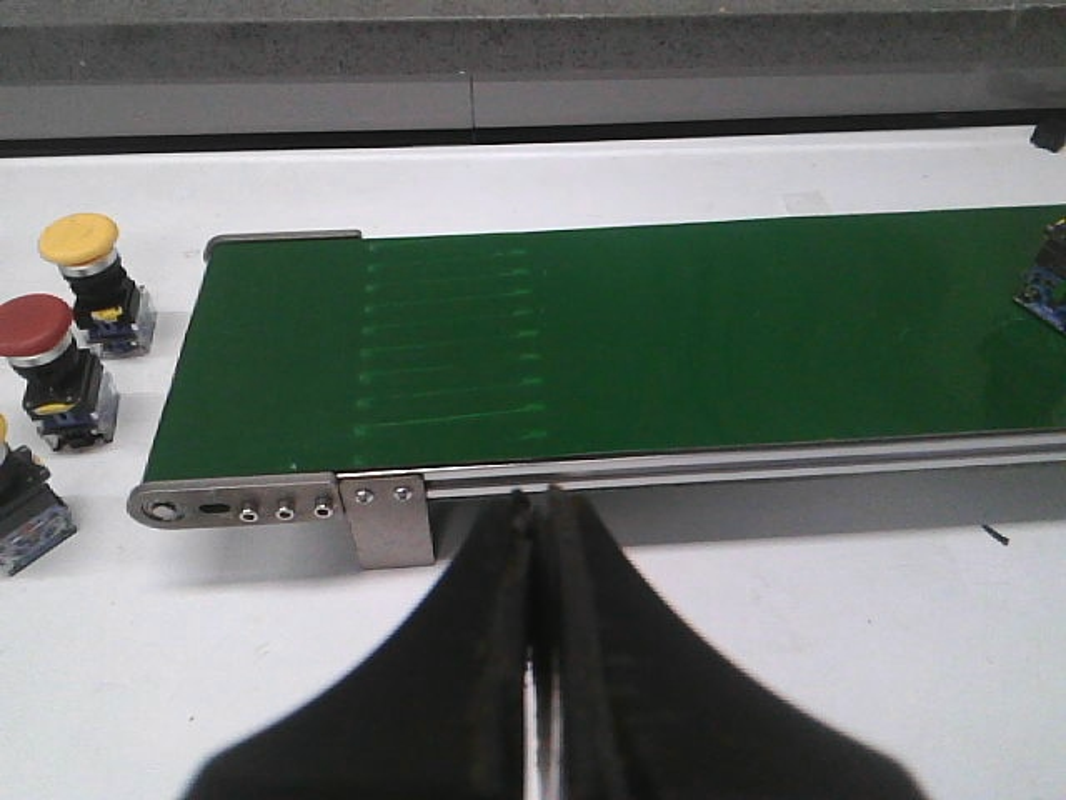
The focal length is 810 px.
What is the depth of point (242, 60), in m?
0.55
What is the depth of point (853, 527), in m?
0.39
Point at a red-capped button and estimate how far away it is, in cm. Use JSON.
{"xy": [35, 320], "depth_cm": 37.2}
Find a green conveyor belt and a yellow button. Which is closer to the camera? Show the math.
Green conveyor belt: pixel (435, 350), depth: about 37.0 cm
Yellow button: pixel (75, 240), depth: about 41.2 cm
Comparison: 37.0 < 41.2
Answer: green conveyor belt
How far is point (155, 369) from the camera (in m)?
0.45
